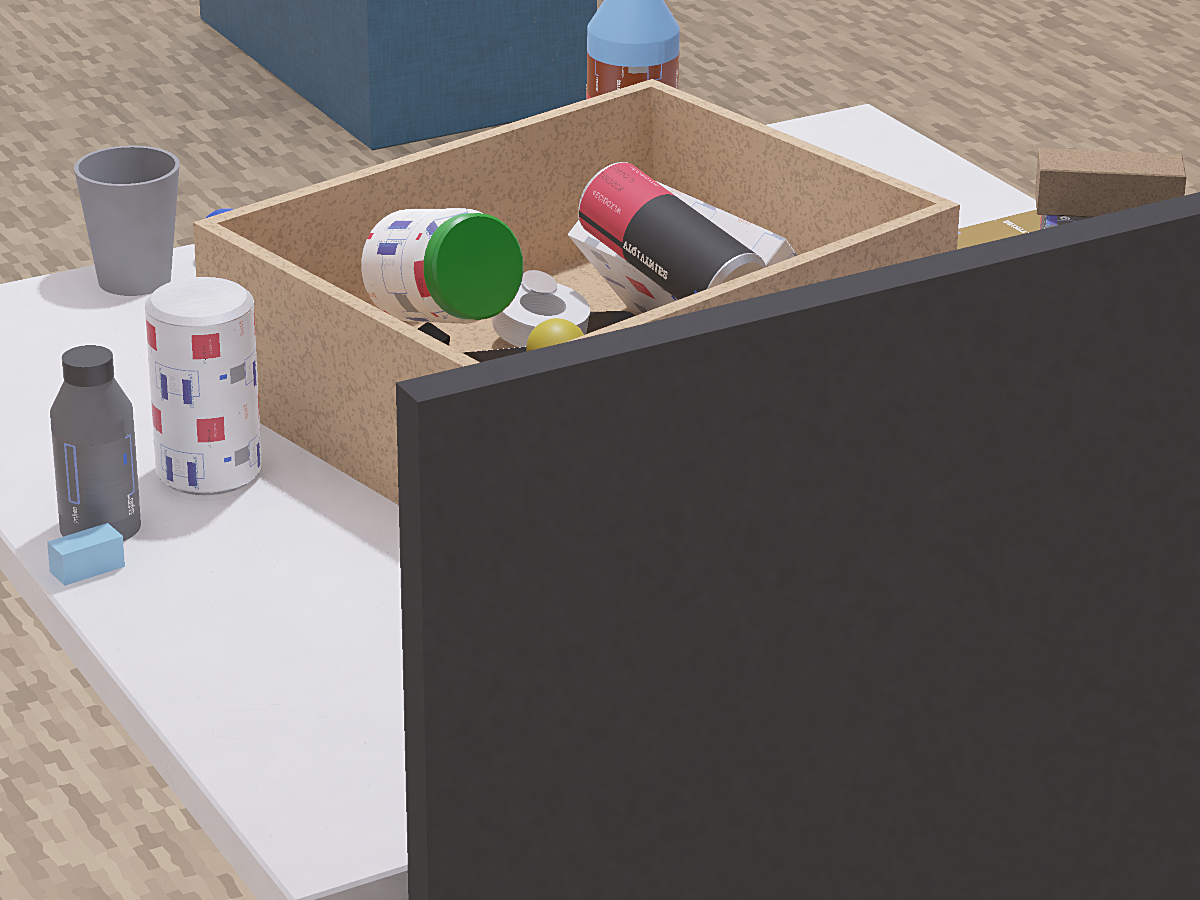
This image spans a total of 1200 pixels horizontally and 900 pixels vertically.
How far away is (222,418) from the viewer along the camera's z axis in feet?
6.11

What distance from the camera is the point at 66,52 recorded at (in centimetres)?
451.8

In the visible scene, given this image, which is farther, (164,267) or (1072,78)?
(1072,78)

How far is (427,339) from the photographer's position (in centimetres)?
181.1

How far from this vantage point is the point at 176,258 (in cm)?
220.2

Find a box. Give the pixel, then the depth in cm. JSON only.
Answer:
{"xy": [1104, 181], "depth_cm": 179.2}

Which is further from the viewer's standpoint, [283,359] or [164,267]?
[164,267]

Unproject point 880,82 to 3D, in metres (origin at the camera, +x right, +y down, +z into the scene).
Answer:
(0.409, -0.536, 4.439)

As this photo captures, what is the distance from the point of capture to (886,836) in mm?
1453

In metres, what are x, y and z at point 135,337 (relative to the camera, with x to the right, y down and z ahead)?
(-0.318, -0.077, 2.085)

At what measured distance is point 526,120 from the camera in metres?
2.12

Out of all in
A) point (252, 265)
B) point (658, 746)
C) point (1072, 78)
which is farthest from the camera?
point (1072, 78)

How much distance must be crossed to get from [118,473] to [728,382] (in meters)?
0.63

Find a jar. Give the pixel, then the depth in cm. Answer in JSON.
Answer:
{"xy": [442, 265], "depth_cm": 191.0}

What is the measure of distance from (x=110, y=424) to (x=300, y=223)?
0.875 ft

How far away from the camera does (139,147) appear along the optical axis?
7.071 feet

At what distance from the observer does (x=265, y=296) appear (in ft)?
6.30

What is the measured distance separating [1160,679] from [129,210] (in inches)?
35.22

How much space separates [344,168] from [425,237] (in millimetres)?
2236
